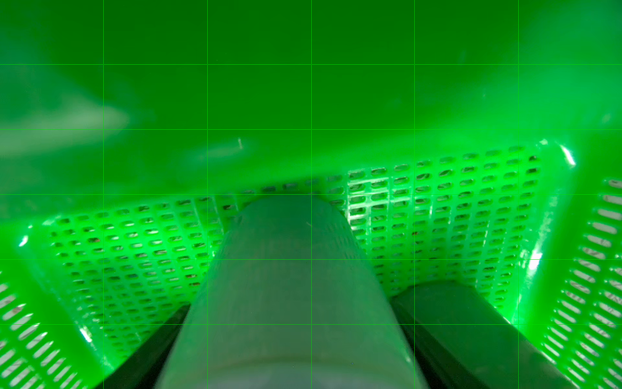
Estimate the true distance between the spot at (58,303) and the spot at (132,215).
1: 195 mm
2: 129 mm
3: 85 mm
3: 85 mm
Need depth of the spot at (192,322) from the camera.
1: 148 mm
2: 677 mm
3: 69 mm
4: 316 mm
3: 69 mm
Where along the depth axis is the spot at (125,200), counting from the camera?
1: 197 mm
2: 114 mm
2: 114 mm
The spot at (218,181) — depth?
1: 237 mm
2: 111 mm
2: 111 mm
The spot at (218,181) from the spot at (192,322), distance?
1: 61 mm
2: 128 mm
1: 61 mm
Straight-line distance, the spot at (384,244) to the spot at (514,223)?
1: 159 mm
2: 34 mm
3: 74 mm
3: 74 mm
